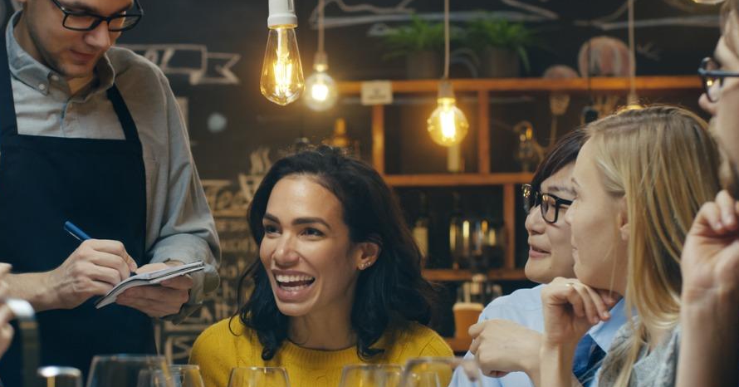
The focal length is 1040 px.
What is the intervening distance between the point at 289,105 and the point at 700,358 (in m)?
4.29

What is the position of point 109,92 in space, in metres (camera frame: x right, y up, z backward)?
(-0.63, 0.24, -2.49)

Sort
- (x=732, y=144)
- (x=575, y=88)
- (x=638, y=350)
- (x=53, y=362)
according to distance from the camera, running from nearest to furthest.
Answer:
(x=732, y=144) < (x=638, y=350) < (x=53, y=362) < (x=575, y=88)

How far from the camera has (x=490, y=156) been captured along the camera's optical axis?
5682mm

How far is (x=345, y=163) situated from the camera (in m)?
2.82

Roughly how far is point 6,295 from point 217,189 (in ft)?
14.4

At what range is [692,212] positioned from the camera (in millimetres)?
1776

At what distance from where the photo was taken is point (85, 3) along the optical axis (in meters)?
2.26

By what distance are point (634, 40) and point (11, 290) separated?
4278 mm

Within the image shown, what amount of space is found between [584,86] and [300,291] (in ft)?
10.3

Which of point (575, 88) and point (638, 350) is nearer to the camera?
point (638, 350)

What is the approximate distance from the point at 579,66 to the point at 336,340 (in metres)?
3.37

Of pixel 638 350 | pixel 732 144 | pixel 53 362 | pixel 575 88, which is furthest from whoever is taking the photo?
pixel 575 88

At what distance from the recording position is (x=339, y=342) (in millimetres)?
2661

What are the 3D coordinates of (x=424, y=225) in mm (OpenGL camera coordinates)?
(286, -166, -5441)

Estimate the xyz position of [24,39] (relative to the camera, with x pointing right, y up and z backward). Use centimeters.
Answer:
(-81, 36, -241)

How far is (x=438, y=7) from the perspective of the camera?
223 inches

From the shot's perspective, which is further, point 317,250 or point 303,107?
point 303,107

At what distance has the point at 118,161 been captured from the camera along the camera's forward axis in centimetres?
244

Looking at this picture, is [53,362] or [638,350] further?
[53,362]

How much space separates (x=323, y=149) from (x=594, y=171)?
3.43 ft

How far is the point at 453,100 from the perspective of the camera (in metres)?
4.72

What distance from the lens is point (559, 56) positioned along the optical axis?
18.6 feet
